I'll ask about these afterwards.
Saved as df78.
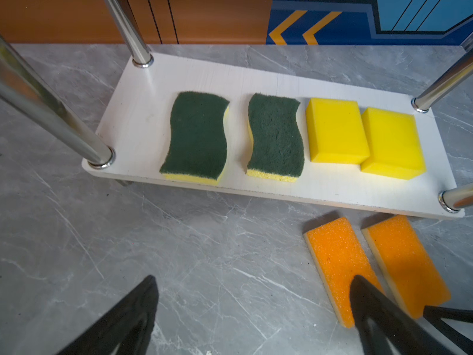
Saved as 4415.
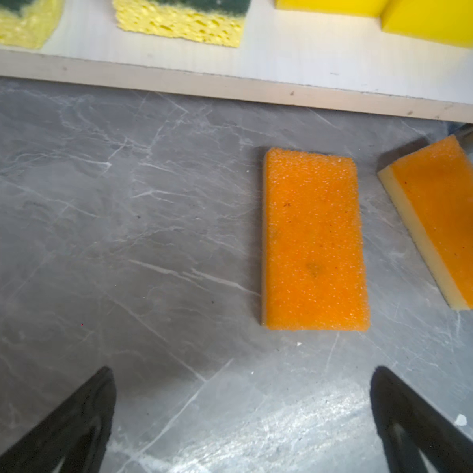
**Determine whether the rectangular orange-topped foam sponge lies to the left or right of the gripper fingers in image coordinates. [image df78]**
Right

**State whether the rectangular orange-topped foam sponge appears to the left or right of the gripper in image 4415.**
Right

